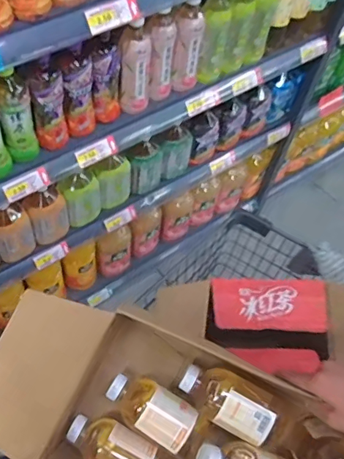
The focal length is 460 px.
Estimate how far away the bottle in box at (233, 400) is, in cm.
68.7
